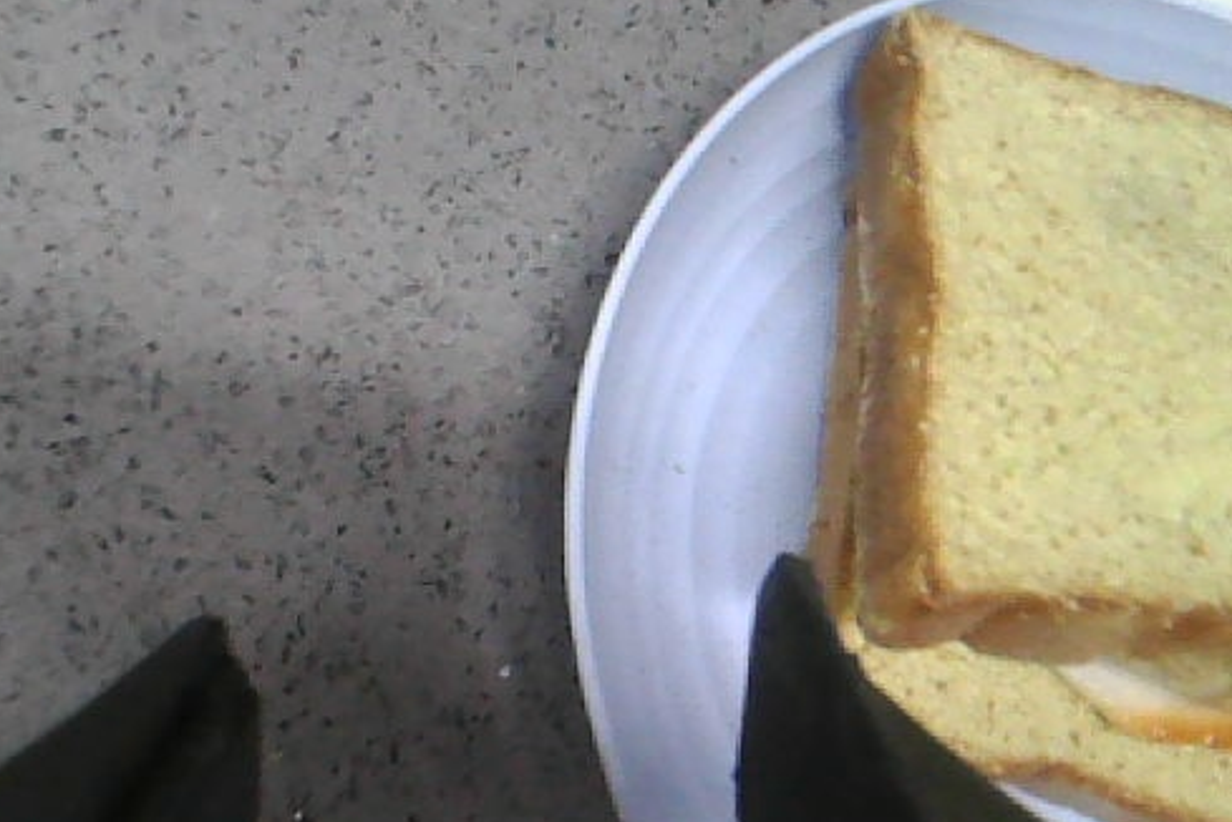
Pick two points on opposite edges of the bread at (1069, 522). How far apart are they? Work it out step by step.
True size ≈ 13.0 cm
Endpoints: (1069, 69), (1069, 793)
Size in the image = 793 - 69 = 724 px
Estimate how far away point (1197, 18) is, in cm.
25.3
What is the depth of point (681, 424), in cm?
23.0
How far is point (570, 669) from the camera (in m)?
0.22
